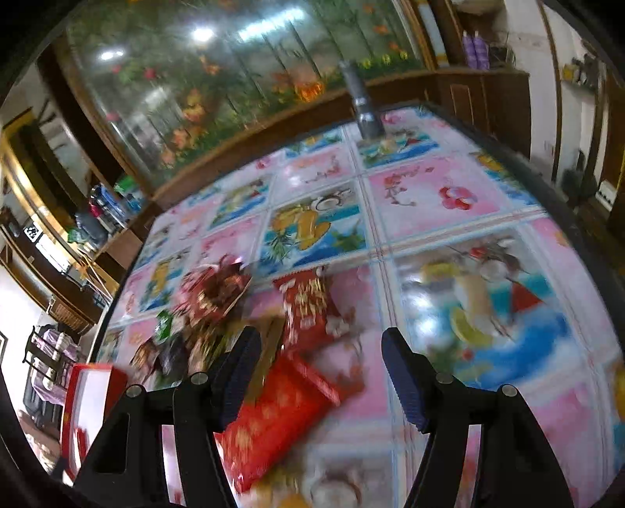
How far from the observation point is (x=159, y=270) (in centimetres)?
39.6

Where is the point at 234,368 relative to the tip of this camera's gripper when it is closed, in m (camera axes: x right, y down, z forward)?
(-0.033, 0.000, -0.049)

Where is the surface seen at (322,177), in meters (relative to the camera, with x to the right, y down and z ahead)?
(0.005, -0.138, 0.346)

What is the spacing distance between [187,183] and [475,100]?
5.422 feet

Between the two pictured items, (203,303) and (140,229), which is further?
(140,229)

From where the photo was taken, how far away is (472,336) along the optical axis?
0.135 meters

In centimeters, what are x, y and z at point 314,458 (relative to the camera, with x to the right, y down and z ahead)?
(-0.3, 12.6, 12.4)

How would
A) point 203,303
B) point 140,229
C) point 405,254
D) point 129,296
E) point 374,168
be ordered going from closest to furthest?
1. point 405,254
2. point 203,303
3. point 374,168
4. point 129,296
5. point 140,229

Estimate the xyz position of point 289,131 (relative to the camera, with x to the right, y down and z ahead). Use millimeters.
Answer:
(-147, -682, 1053)

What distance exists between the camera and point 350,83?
31.2 cm

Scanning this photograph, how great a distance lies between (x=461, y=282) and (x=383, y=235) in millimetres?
89

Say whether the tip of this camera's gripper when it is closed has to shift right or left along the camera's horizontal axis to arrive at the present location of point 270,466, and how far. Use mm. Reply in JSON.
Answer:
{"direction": "left", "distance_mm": 34}

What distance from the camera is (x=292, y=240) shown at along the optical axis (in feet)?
0.905

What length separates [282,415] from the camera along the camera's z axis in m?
0.139

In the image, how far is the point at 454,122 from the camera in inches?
12.32

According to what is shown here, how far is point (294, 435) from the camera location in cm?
13.0

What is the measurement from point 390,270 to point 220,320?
163 mm

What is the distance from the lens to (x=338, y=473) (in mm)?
112

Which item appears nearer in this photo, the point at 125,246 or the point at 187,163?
the point at 187,163

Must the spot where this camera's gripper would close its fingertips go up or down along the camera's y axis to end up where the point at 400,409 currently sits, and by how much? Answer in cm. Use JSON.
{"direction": "down", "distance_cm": 5.2}

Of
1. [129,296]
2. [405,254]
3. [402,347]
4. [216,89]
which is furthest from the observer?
[216,89]

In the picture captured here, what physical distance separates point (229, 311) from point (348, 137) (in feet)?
1.268

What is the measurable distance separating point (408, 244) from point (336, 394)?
139mm

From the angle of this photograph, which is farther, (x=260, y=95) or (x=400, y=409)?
(x=260, y=95)

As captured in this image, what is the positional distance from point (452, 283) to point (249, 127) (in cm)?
126.8

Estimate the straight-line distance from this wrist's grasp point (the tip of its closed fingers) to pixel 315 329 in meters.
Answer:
0.043

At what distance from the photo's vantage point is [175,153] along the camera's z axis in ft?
3.597
